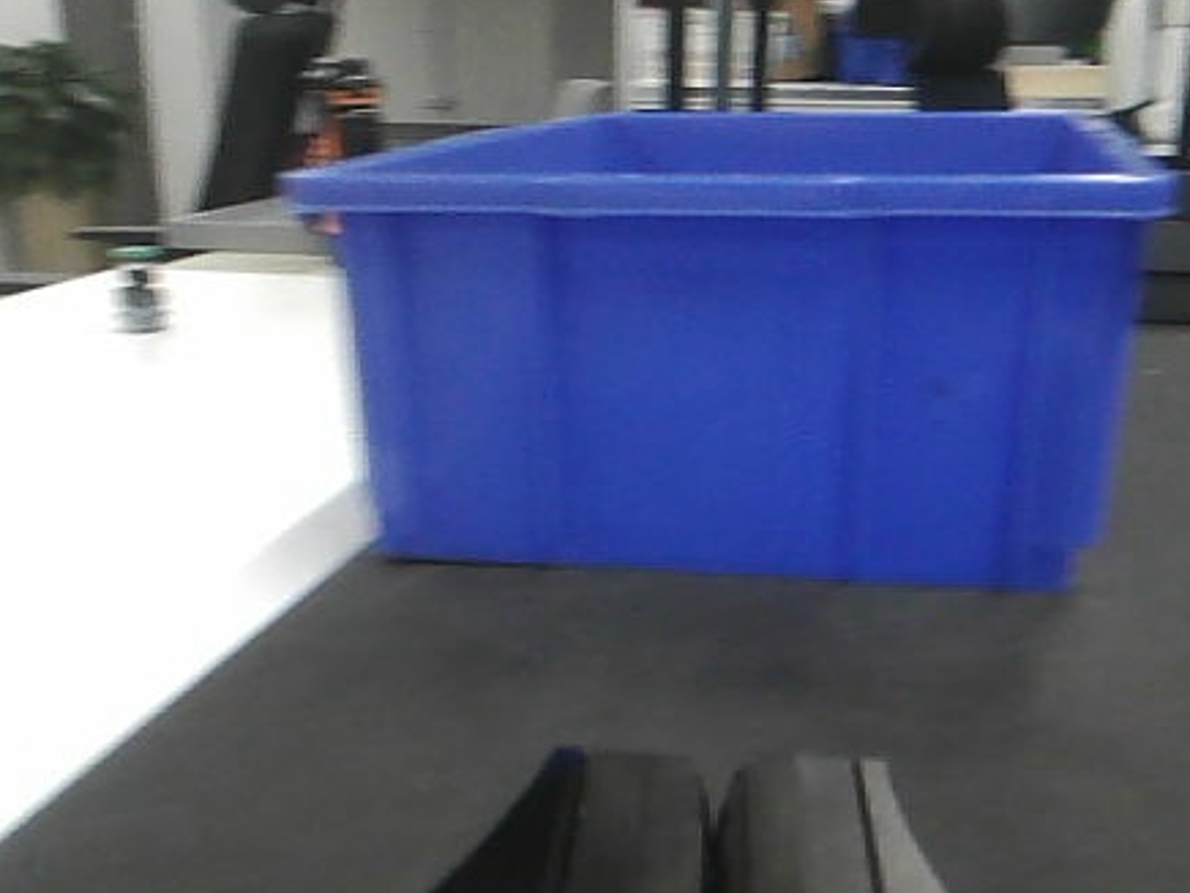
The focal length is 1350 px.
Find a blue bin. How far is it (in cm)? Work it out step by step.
Position in the image: (697, 342)
Opposite edges: (358, 350), (1128, 350)
Size in the image = 1128 − 358 = 770 px
Actual size ≈ 32.3 cm
Distance = focal length × actual size / size in the image = 1350 × 32.3 / 770 = 56.6 cm
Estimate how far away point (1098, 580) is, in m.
0.59
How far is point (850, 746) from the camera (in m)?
0.45
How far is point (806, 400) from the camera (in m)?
0.58
